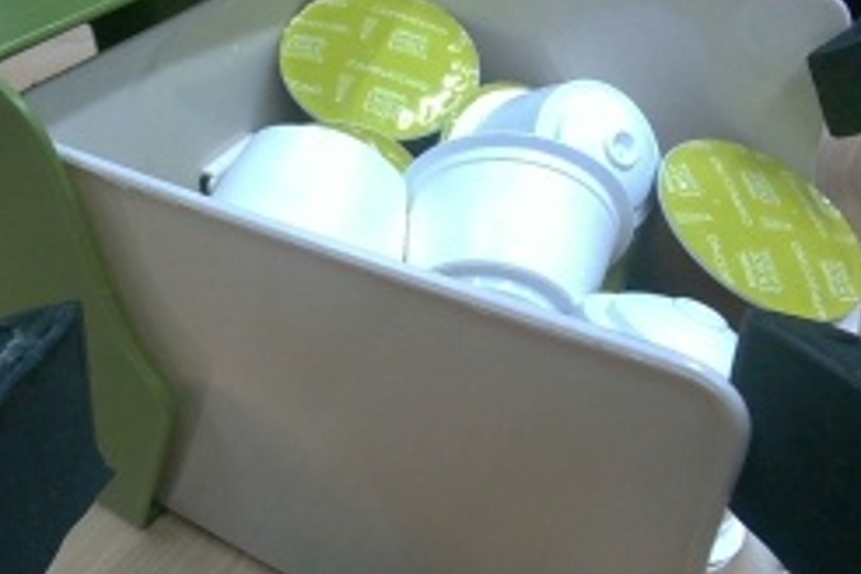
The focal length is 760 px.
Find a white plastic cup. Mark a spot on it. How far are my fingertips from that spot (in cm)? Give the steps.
Where the fingertips would meet: at (405, 366), depth ≈ 11.2 cm
White plastic cup: at (519, 208), depth ≈ 15.3 cm
Forward = object depth − fingertip depth = 15.3 − 11.2 = 4.1 cm
Right of the fingertips ≈ 2.7 cm
Down from the fingertips ≈ -2.9 cm
Distance = √(forward² + right² + down²) = √(4.1² + 2.7² + (-2.9)²) = 5.7 cm
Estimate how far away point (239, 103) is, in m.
0.20
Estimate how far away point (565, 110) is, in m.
0.17
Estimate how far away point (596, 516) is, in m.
0.10
